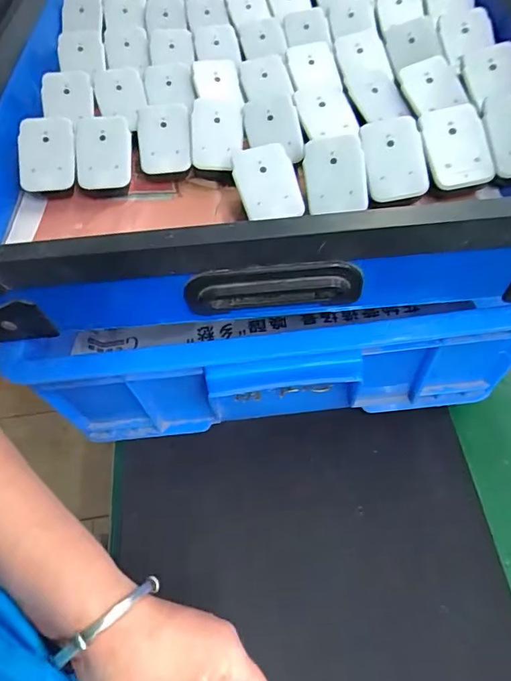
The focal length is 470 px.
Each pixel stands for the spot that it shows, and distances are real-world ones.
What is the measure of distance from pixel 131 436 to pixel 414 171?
0.33 m

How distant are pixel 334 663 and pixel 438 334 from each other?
0.25 metres

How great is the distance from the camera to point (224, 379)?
32.8cm

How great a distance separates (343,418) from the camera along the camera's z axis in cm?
42.7

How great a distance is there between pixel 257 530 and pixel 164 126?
354 mm

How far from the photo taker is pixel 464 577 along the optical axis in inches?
14.16

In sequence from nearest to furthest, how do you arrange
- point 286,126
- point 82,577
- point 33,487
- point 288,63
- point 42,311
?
point 82,577 → point 33,487 → point 42,311 → point 286,126 → point 288,63

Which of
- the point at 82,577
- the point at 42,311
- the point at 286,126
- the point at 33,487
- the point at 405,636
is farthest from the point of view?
the point at 286,126

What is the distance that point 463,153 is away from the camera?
0.35 meters

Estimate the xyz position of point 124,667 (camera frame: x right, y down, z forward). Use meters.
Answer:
(-0.060, 0.150, 0.213)

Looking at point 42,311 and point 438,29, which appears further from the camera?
point 438,29

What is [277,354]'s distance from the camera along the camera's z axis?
0.31 m

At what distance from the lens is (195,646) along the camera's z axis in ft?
0.75

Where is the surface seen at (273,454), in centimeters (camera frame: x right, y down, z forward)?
(1.6, 10.2, 41.6)

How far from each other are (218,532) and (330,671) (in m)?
0.13

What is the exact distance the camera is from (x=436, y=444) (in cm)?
41.1

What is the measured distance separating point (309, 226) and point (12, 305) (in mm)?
192

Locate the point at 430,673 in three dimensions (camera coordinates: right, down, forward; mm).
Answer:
(123, 234, 327)

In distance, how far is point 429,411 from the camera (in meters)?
0.42

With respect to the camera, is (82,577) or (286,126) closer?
(82,577)

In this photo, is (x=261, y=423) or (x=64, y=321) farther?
(x=261, y=423)

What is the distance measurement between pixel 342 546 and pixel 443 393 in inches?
6.30

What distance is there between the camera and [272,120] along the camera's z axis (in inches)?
15.74
